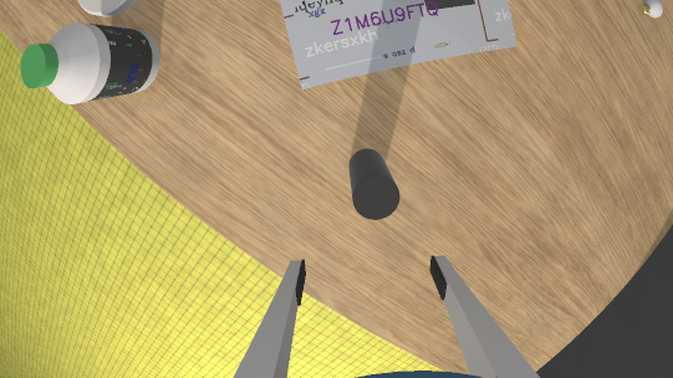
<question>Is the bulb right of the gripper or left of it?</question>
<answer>To reach the bulb, the hand has to go right.</answer>
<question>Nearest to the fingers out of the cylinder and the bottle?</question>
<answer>Between the bottle and the cylinder, the end-of-arm tool is nearest to the cylinder.</answer>
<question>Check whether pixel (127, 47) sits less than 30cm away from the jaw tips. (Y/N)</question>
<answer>Y.</answer>
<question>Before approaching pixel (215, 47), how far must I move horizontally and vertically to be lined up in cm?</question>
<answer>In the plane normal to the approach direction, the tool must move to align with pixel (215, 47) by 12.8cm left and 11.8cm up.</answer>
